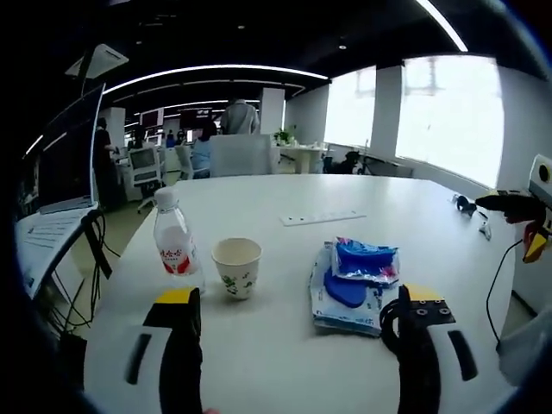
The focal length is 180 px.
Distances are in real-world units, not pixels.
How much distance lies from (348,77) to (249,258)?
4.429 metres

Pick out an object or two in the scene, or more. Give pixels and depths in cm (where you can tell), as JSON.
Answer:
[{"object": "laptop", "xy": [65, 165]}, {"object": "paper cup", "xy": [237, 267], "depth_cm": 22.3}, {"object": "white strip", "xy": [321, 218], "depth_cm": 55.2}, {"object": "water bottle", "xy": [175, 241]}]

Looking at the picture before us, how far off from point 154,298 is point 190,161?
218.2cm

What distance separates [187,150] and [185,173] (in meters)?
0.303

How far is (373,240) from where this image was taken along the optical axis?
450 mm

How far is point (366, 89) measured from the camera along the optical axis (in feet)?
9.109

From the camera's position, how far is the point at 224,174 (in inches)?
45.65

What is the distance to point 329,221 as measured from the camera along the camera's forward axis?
1.762ft

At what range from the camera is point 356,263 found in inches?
12.52

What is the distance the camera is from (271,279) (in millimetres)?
308

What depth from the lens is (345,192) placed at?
820 millimetres

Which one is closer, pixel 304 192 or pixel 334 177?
pixel 304 192

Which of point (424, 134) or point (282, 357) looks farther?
point (424, 134)

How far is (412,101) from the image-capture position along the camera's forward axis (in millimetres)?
1947

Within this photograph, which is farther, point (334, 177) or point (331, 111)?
point (331, 111)

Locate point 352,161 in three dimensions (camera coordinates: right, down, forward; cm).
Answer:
(88.0, -75.6, 254.7)

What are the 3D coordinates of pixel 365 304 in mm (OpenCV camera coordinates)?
(118, 149, 255)

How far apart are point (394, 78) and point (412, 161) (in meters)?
1.490
